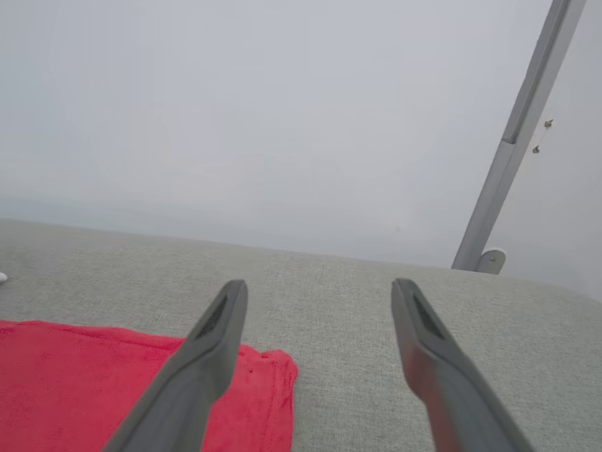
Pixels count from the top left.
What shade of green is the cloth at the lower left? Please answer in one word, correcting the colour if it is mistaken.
Red

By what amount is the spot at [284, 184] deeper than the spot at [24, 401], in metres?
0.293 metres

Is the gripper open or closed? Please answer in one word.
Open

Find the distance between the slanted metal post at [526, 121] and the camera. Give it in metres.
0.484 metres

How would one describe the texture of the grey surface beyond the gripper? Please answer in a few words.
Finely speckled, like woven fabric

